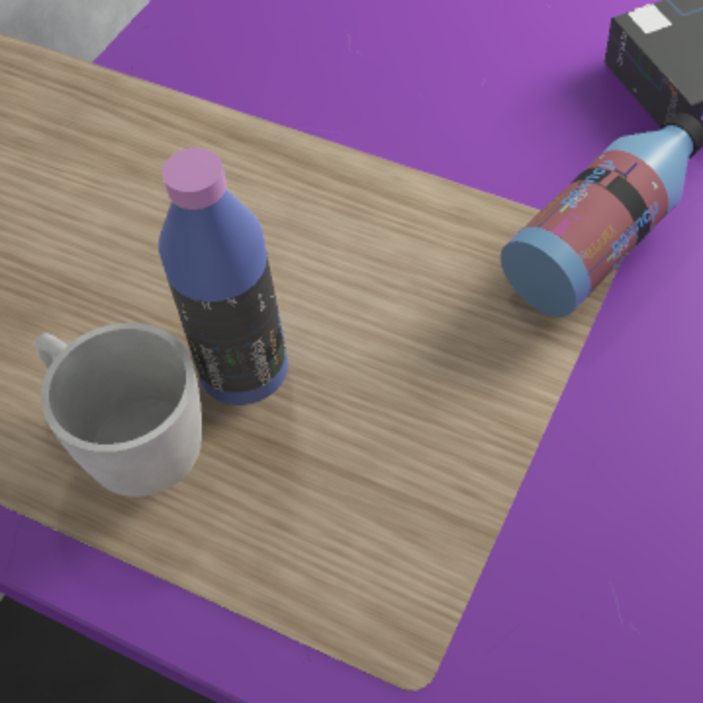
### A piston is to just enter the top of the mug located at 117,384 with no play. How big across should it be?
about 7.5 centimetres

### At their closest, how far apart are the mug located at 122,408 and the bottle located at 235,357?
about 0.8 centimetres

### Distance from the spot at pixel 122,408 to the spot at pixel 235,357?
about 9.1 centimetres

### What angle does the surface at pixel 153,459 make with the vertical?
about 5°

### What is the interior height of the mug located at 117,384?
about 6.6 centimetres

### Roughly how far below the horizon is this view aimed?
about 56°

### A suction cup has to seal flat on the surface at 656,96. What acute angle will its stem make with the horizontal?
about 0°

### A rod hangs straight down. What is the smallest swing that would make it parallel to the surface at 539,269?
about 0°

